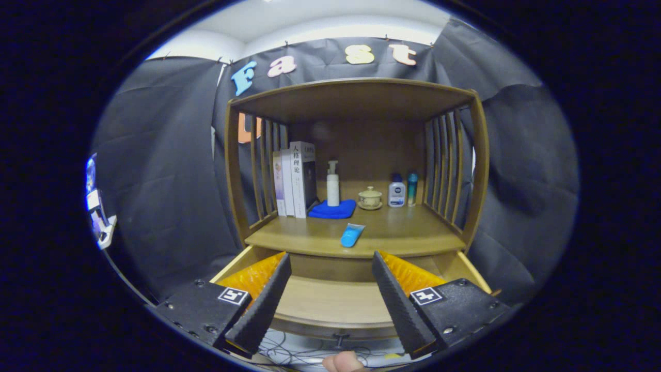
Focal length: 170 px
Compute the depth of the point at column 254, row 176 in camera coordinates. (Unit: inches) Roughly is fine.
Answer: 16 inches
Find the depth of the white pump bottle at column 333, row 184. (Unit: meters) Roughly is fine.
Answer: 0.60 meters
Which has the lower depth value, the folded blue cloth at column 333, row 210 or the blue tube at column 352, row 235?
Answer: the blue tube
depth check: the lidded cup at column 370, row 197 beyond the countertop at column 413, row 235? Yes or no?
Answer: yes
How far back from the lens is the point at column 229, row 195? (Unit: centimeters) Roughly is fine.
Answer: 31 centimeters
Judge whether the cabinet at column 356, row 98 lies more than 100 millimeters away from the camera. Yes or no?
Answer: yes
